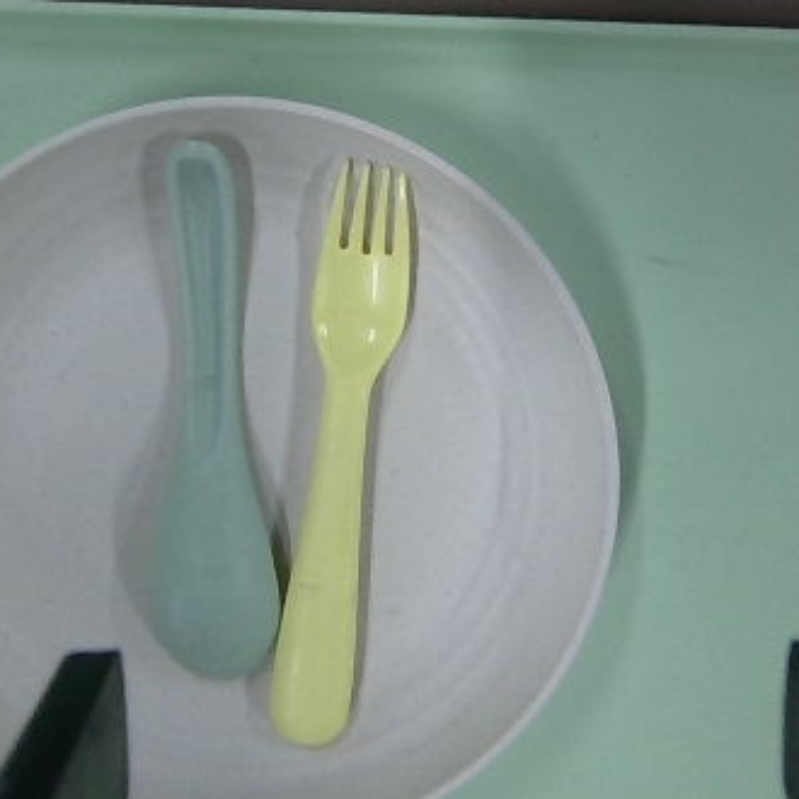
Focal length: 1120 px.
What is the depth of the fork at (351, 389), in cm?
31.0
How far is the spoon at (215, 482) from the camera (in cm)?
31.3
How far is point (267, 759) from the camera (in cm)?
32.0
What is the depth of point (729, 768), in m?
0.32
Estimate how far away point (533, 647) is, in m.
0.31
